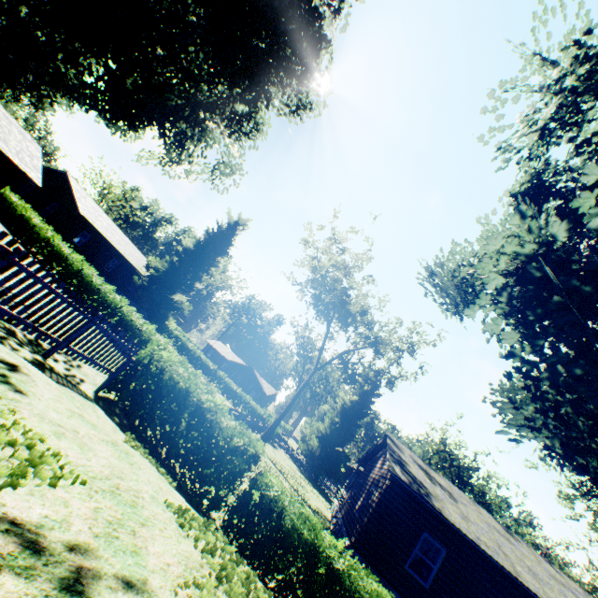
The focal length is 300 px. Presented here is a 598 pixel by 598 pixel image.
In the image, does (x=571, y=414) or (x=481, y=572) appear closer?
(x=571, y=414)

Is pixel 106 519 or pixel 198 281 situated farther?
pixel 198 281

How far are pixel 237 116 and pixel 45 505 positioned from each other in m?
17.2

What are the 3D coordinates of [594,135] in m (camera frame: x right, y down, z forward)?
(8.88, -4.90, 8.98)

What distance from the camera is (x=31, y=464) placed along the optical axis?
2449 mm

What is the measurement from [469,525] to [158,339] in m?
18.0

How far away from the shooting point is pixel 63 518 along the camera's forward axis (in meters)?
2.32

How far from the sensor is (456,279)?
14539 mm

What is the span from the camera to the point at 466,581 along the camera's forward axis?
12.0m

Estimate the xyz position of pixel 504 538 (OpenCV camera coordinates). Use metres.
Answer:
(9.90, 11.57, 14.44)

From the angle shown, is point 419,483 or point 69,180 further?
point 69,180

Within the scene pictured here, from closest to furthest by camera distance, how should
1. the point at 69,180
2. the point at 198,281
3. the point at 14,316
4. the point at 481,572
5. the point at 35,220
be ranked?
the point at 14,316, the point at 481,572, the point at 35,220, the point at 69,180, the point at 198,281

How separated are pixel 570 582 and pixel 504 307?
55.8 feet

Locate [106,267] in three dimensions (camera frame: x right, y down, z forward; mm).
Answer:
(-24925, -4044, 38625)

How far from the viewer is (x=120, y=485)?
11.7 ft

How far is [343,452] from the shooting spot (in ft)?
121

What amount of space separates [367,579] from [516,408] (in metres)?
8.14

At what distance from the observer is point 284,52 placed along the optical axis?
1517cm

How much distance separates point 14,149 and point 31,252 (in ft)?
21.6

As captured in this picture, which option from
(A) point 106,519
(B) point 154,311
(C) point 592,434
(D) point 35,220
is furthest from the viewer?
(B) point 154,311

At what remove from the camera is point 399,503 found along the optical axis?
1334cm

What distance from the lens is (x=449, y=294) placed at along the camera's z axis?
1440 centimetres

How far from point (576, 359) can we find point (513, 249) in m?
3.55
